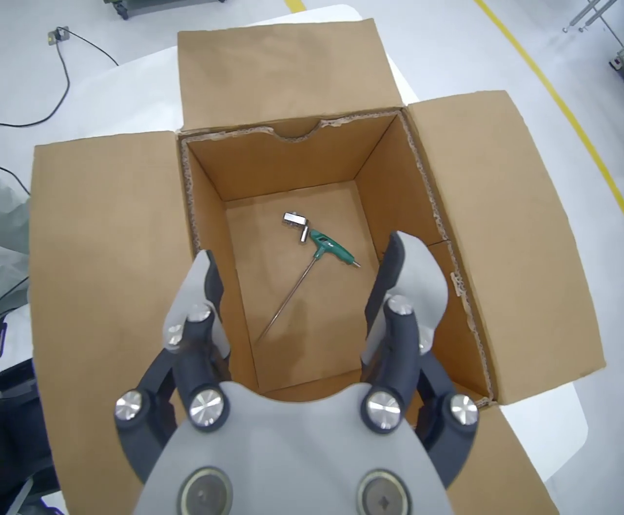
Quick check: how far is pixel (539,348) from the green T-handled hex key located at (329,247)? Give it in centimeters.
Approx. 25.3cm
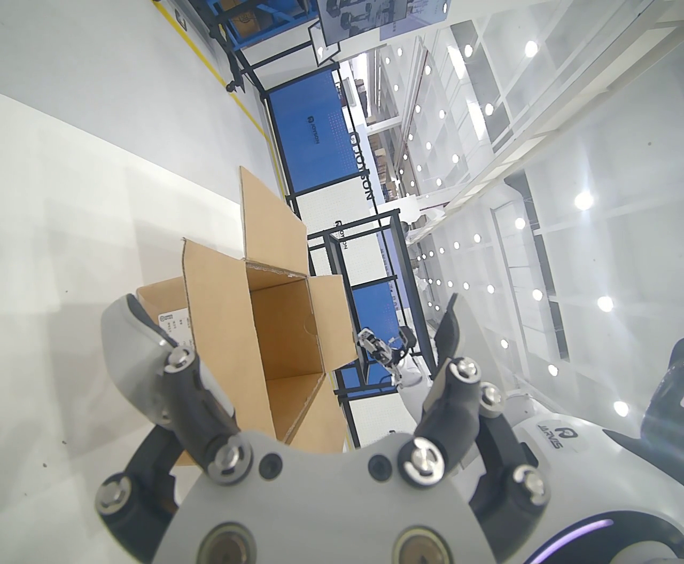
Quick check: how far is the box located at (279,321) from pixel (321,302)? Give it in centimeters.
Approx. 10.7cm
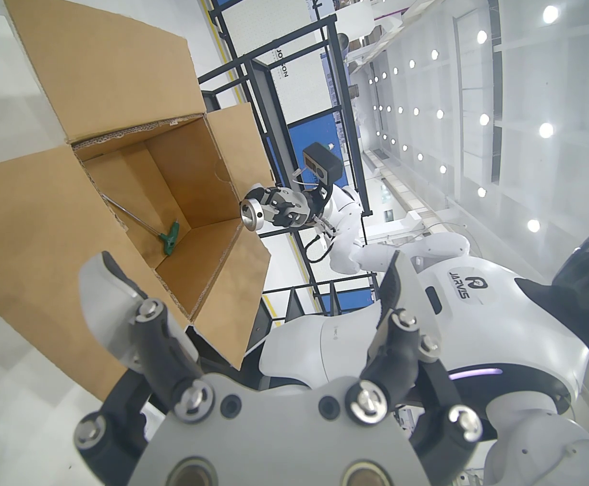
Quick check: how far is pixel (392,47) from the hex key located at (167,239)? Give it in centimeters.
Approx. 686.6cm
